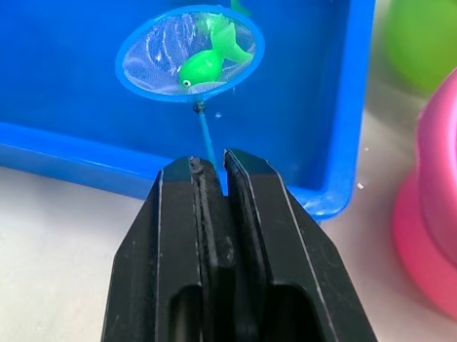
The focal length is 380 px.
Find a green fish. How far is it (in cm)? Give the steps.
Location: (201, 68)
Opposite edges: (178, 69), (235, 35)
Size in the image = sqrt((235 - 178)^2 + (69 - 35)^2) = 66 px
Physical size: about 3.5 cm
Depth = focal length * physical size / size in the image = 380 * 3.5 / 66 = 20.2 cm
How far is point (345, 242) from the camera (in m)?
0.193
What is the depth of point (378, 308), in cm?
17.9
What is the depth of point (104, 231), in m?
0.218
